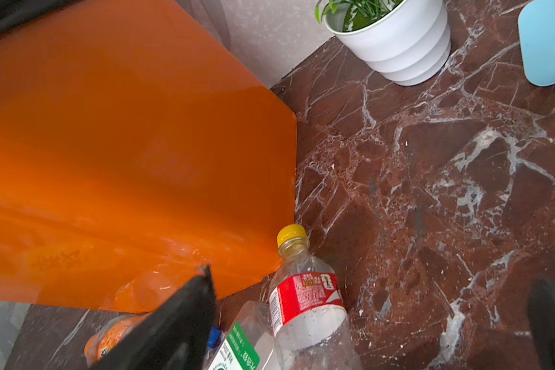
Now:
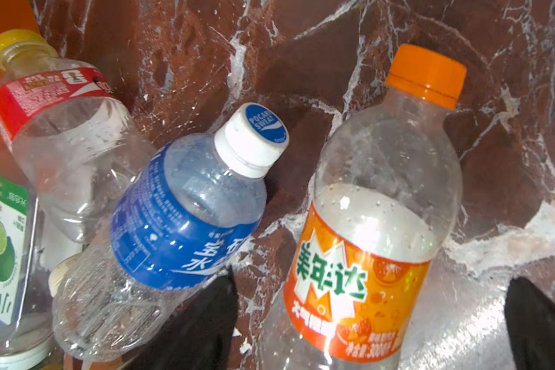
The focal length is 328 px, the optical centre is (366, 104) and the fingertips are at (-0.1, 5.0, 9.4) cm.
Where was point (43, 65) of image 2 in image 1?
[308, 261]
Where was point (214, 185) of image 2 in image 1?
out of view
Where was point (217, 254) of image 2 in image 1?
out of view
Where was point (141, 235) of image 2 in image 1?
out of view
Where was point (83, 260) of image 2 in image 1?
out of view
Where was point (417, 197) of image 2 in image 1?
out of view
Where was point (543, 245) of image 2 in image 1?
out of view
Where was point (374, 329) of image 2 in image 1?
out of view
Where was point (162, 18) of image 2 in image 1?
[394, 254]
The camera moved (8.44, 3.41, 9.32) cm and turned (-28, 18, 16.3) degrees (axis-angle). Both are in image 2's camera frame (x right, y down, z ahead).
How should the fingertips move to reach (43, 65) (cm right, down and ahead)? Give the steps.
Same point in image 1: (308, 261)
Lens distortion: small
Corrected for the turn = (308, 261) rotated by (28, -18, -16.3) degrees = (230, 121)
Parallax in x = 230 - 43 = 187 px
Pixels from centre = 230 - 366 = -136 px
Depth = (focal length * move right - pixels from centre * move ahead) / parallax = (328 * 8.44 - (-136) * 9.32) / 187 = (2768.32 - (-1267.52)) / 187 = 4035.84 / 187 = 21.6 cm
Right of the camera ≈ -21.3 cm
Down from the camera ≈ -2.4 cm
From the fingertips = (right, down, depth) - fingertips = (-21.3, -2.4, 21.6) - (-0.1, 5.0, 9.4) = (-21.2, -7.4, 12.2) cm
Between the fingers? no
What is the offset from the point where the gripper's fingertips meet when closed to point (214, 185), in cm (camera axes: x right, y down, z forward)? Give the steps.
Same point in image 1: out of view, so can't triangulate
Depth by eye ≈ 15.6 cm
Right of the camera ≈ -7.2 cm
Down from the camera ≈ 3.6 cm
From the fingertips = (right, down, depth) - fingertips = (-7.2, 3.6, 15.6) - (-0.1, 5.0, 9.4) = (-7.1, -1.4, 6.2) cm
Between the fingers? no
